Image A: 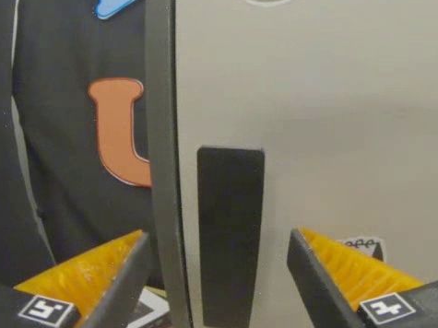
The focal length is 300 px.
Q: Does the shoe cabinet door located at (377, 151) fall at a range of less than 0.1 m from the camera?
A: no
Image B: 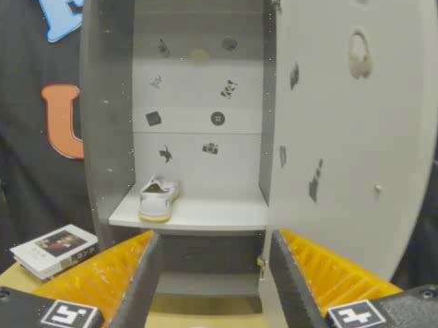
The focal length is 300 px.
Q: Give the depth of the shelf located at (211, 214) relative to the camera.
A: 0.666 m
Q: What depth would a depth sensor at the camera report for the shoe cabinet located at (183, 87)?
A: 0.772 m
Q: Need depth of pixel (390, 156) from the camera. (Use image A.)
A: 0.159 m
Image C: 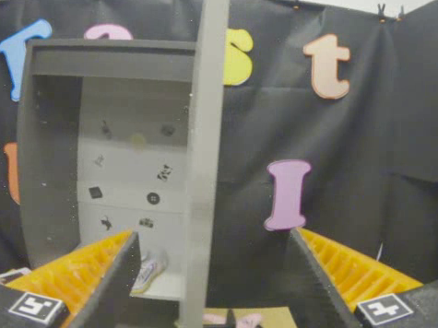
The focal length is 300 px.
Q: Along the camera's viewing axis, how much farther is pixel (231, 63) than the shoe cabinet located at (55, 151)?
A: 0.278 m
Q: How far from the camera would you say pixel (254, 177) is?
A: 1.035 m
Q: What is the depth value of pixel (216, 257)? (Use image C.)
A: 1.085 m
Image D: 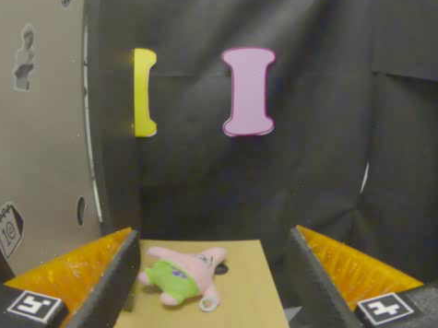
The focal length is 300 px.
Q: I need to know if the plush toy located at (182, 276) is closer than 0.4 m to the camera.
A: no
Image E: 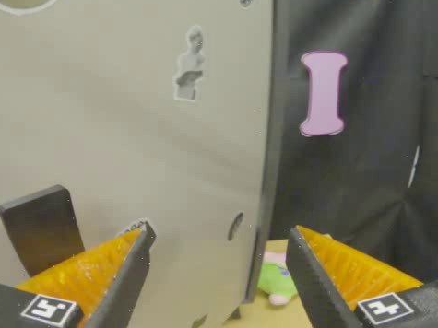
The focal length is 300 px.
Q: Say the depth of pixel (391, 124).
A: 0.917 m
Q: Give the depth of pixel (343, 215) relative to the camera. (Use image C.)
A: 1.056 m
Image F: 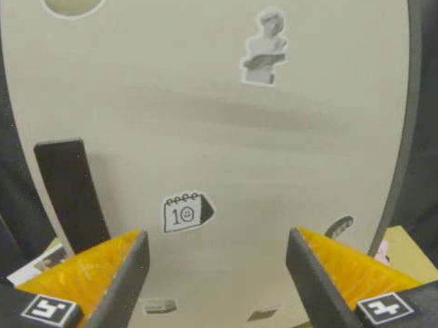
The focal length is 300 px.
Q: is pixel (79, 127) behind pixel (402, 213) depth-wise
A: no
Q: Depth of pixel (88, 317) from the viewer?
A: 0.078 m
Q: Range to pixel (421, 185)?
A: 0.889 m
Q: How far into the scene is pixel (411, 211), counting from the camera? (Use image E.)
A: 0.994 m
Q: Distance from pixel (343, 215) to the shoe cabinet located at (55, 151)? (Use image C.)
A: 1.002 m
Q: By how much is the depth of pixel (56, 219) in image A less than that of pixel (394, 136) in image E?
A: 0.159 m
